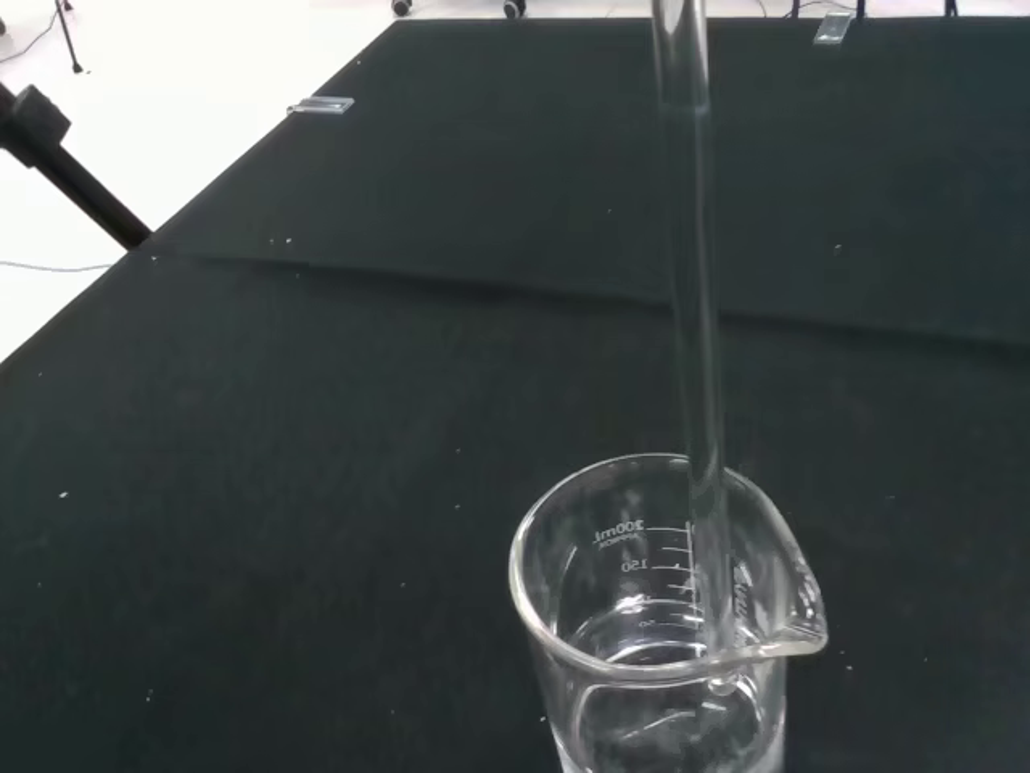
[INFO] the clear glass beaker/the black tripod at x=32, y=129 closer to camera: The clear glass beaker.
